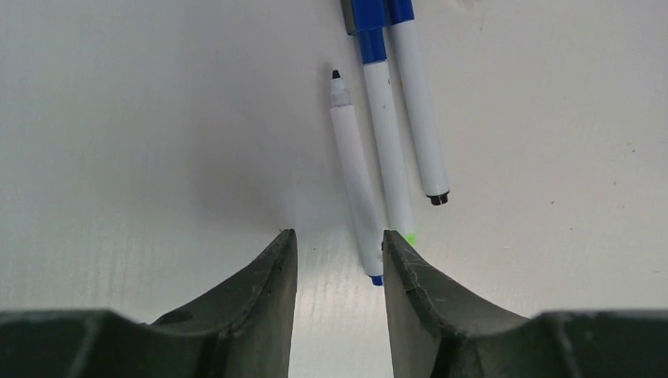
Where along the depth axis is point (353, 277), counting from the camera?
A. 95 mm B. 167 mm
B.
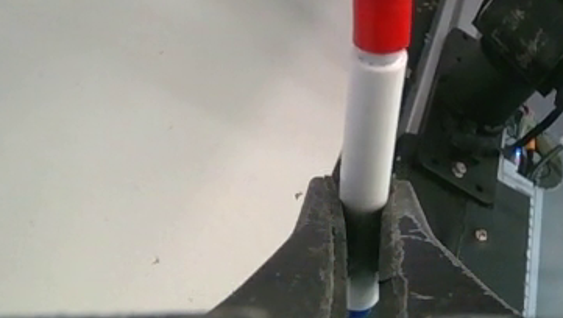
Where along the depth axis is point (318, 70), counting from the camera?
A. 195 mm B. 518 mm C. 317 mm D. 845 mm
B.
